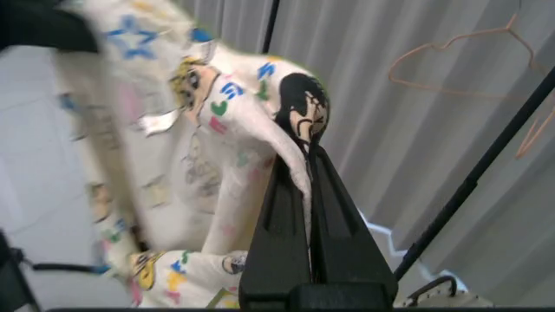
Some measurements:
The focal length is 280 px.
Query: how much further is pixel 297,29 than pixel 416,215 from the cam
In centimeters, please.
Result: 20 centimeters
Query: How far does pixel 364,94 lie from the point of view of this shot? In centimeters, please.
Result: 135 centimeters
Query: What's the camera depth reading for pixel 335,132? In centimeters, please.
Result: 152 centimeters
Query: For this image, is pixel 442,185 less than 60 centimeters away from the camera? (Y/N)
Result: N
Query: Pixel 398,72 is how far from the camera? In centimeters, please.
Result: 122 centimeters
